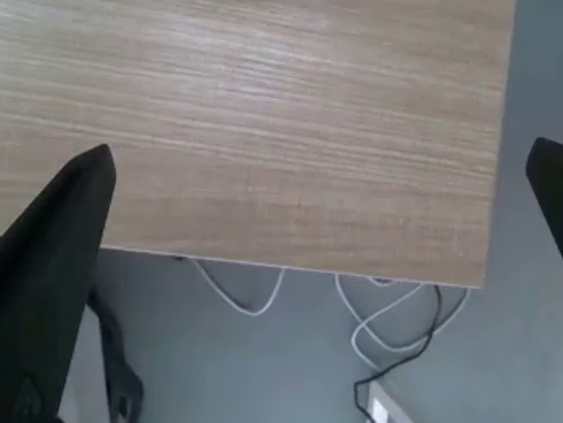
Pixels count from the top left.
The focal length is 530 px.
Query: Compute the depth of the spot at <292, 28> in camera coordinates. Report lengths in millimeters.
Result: The spot at <292, 28> sits about 314 millimeters away.
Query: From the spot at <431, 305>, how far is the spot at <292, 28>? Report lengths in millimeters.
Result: That's roughly 897 millimeters.
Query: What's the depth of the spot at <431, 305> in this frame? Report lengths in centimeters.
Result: I'd estimate 110.2 centimeters.
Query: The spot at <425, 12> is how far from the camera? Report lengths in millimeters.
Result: Looks like 330 millimeters.
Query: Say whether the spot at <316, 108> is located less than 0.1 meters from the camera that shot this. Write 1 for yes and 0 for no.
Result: 0
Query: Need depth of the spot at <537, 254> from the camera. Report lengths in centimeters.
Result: Roughly 115.5 centimeters from the viewpoint.
